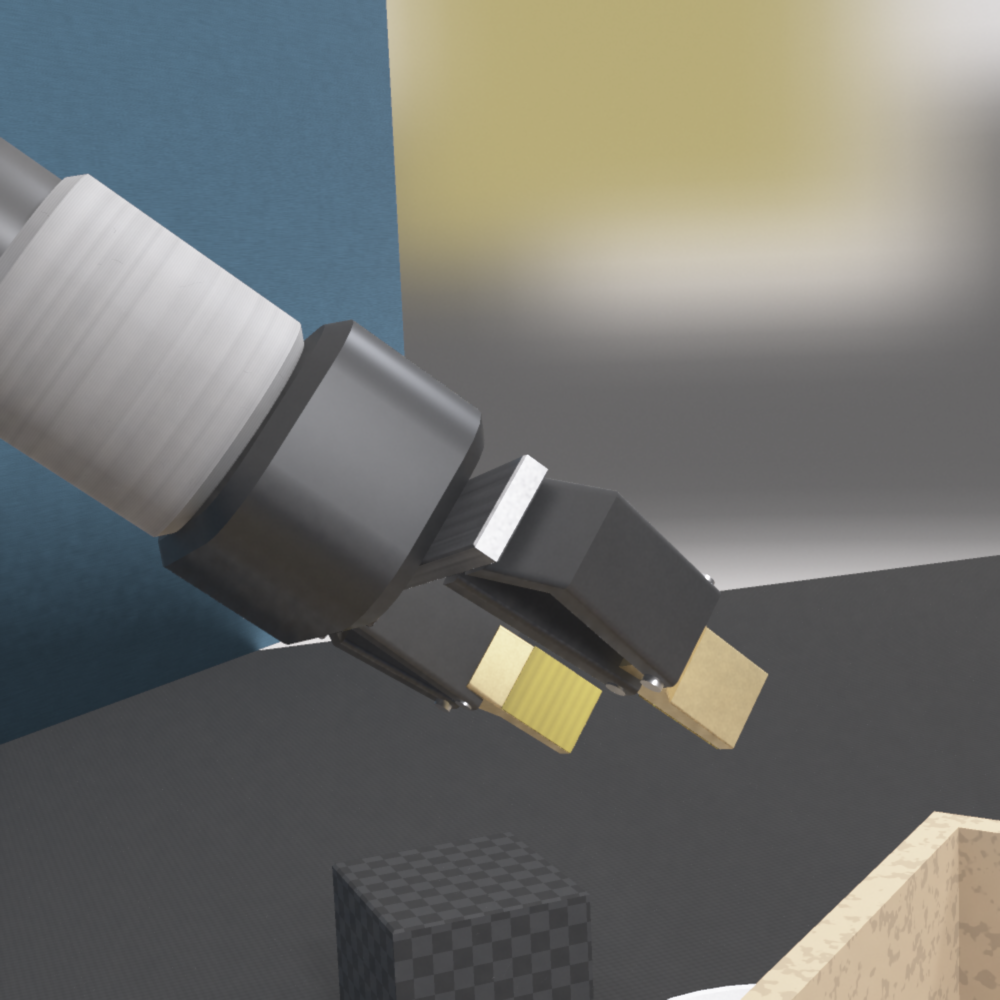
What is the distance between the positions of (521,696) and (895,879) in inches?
4.25

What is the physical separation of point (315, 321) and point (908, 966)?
15.666ft

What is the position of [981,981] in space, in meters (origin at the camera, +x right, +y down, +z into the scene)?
(0.110, 0.110, 0.368)

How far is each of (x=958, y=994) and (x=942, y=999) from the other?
0.50 inches

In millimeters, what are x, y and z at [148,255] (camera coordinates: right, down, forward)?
(-71, -49, 322)

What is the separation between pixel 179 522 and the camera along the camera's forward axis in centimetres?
33.3

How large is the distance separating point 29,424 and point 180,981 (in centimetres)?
235.9

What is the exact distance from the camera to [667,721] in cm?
385.1

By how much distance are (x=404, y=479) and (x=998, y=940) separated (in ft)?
0.57

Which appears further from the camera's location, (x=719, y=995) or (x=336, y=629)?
(x=719, y=995)

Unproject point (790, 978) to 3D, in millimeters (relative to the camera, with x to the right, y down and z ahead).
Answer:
(53, 87, 292)

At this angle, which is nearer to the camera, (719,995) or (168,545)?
(168,545)

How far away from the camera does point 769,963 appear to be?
2485 millimetres

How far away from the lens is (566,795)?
333.4 centimetres

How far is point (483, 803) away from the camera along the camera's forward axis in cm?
330.6

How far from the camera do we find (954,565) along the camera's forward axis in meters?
5.66

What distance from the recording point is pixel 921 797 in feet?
10.58

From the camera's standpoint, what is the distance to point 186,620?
4.51 m

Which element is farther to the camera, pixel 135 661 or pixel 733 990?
pixel 135 661

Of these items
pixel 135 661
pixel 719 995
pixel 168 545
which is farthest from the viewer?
pixel 135 661

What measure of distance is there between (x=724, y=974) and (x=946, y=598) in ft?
9.52

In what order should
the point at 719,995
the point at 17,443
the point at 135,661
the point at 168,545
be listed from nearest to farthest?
the point at 17,443 → the point at 168,545 → the point at 719,995 → the point at 135,661

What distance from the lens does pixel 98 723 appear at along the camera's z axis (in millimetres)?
4058
